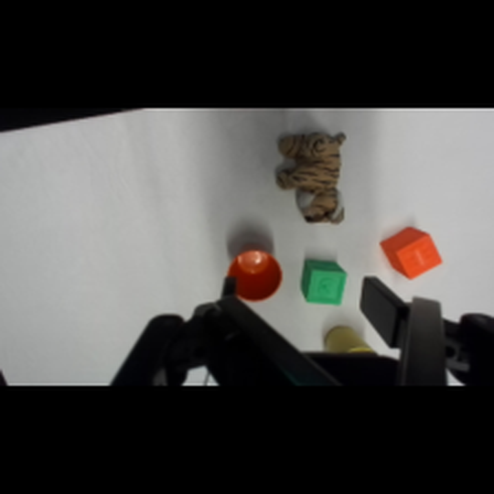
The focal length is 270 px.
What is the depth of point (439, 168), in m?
0.42
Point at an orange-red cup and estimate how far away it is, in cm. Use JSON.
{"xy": [259, 274], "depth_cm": 45.1}
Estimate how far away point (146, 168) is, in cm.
41.9
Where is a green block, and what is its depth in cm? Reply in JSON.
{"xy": [323, 281], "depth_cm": 42.1}
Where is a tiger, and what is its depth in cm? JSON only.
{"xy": [316, 173], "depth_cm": 37.5}
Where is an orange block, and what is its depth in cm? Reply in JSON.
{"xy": [413, 252], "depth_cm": 40.7}
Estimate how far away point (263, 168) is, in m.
0.42
